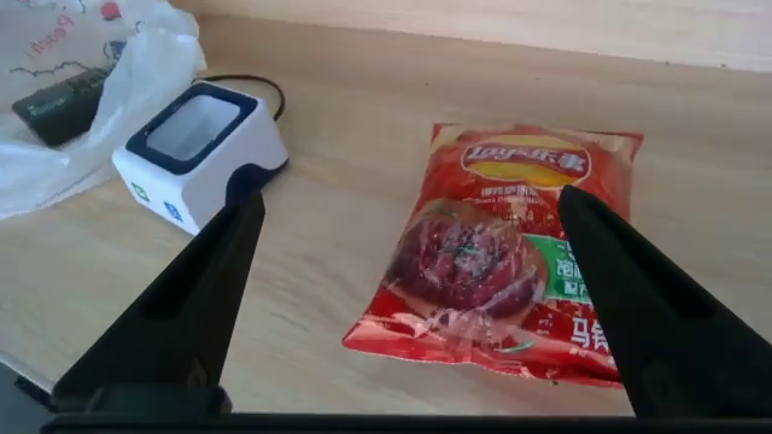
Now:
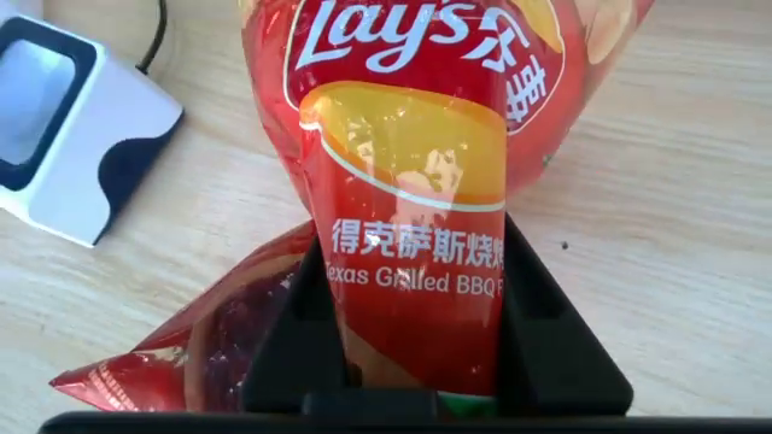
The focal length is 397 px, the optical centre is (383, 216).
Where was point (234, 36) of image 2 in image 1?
[330, 121]
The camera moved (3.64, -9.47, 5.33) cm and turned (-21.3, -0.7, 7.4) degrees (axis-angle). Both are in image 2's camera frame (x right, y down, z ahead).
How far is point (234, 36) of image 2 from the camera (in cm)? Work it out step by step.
Same point in image 1: (330, 121)
Lens distortion: small
With the camera's turn undone = (330, 121) rotated by (21.3, 0.7, -7.4) degrees = (301, -49)
Shift in y = -49 - 36 = -85 px
Pixels from centre = -49 - 216 = -265 px
Depth = (focal length * move down - pixels from centre * move ahead) / shift = (397 * (-9.47) - (-265) * 5.33) / (-85) = (-3759.59 - (-1412.45)) / (-85) = -2347.14 / (-85) = 27.6 cm
